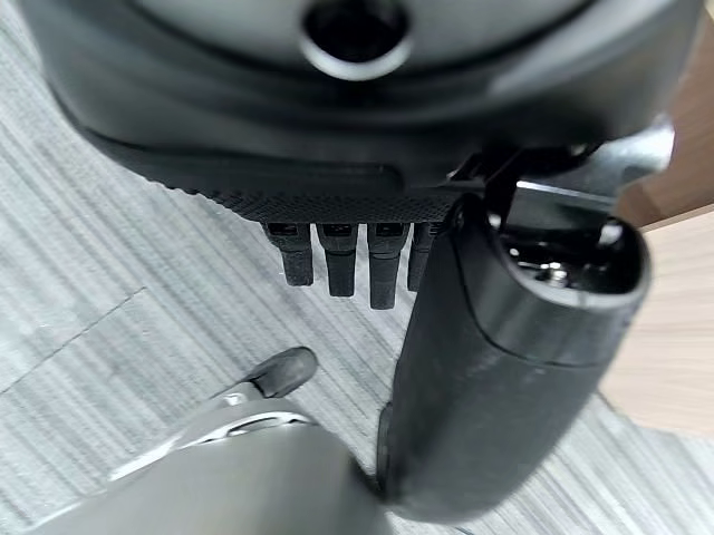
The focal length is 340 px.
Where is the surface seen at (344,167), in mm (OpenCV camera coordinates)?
(-5, -20, 61)

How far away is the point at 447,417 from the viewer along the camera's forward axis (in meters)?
0.064

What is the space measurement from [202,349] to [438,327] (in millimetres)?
548

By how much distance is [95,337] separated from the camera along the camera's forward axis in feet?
1.626

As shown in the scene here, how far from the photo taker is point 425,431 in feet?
0.228

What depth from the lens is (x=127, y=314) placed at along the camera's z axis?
50.8 centimetres

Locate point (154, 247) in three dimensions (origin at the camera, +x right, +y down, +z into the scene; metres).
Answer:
(-0.337, -0.050, 0.526)

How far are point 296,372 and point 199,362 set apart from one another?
147mm

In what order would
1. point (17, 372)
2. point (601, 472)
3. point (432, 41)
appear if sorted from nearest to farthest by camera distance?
1. point (432, 41)
2. point (17, 372)
3. point (601, 472)

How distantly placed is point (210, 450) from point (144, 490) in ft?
0.067

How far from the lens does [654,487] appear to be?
667 mm

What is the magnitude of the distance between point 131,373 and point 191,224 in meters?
0.240

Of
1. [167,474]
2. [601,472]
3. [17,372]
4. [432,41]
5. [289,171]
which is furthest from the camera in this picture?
[601,472]

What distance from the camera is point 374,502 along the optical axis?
10.1cm

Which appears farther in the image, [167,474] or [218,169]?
[167,474]

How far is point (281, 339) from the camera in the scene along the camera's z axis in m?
0.552

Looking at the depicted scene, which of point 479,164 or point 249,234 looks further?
point 249,234

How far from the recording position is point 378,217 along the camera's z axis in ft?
0.295

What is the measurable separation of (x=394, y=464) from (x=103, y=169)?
0.645 meters

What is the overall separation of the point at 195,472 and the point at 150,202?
0.547 meters

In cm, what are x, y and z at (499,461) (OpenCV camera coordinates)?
(2.5, 3.5, 6.6)

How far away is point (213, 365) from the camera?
0.526m

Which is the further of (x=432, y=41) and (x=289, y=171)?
(x=289, y=171)
